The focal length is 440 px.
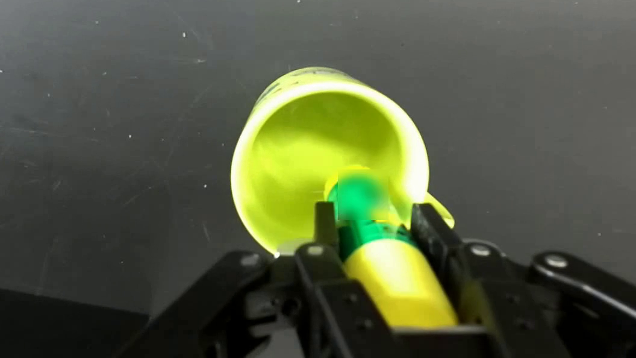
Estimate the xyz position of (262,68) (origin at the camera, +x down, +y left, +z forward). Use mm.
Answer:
(-68, 34, 269)

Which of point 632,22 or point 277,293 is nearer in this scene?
point 277,293

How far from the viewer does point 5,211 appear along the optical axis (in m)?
0.281

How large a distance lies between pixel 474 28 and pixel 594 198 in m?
0.152

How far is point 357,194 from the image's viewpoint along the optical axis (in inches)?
6.64

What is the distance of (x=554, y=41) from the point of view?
283mm

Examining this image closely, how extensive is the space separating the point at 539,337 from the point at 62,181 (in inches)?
11.18

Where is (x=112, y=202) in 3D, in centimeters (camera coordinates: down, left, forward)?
(1.6, 13.7, 28.7)

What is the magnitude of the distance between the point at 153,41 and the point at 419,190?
0.591 feet

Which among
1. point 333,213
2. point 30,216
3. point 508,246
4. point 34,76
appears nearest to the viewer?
point 333,213

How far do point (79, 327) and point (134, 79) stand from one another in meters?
0.175

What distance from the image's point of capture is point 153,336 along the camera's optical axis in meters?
0.090

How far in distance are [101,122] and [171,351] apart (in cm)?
22.2

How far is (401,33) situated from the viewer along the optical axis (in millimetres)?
271

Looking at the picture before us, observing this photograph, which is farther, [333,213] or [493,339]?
[333,213]

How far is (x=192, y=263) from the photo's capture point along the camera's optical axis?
1.008 feet

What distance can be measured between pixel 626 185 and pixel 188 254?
1.015ft

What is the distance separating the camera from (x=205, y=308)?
3.92 inches

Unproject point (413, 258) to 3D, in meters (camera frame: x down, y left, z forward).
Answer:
(0.024, -0.029, 0.134)

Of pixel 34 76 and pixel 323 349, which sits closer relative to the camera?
pixel 323 349

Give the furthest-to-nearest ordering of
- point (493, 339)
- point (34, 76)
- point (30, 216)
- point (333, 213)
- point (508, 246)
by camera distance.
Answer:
point (508, 246)
point (30, 216)
point (34, 76)
point (333, 213)
point (493, 339)

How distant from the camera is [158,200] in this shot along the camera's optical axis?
0.952 feet

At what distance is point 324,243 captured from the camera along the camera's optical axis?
135 millimetres
